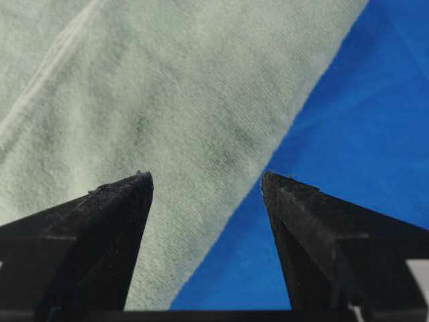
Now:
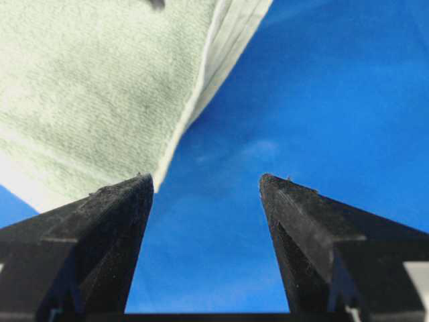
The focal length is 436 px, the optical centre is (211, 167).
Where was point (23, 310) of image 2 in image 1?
on the gripper
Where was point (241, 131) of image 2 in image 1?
hidden
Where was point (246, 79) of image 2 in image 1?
hidden
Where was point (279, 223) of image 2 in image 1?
on the gripper
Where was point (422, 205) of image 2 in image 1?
out of view
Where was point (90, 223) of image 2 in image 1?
on the gripper
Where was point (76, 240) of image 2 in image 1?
on the gripper
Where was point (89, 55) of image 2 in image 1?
hidden
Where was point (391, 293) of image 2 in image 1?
on the gripper
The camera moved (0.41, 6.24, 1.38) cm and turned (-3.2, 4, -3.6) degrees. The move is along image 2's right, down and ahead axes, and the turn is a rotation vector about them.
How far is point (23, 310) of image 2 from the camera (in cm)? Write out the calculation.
Match in image 1: it moves with the camera, so can't triangulate
Estimated depth: about 7.8 cm
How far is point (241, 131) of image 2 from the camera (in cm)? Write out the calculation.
Match in image 1: hidden, so can't triangulate
Estimated depth: about 33.8 cm
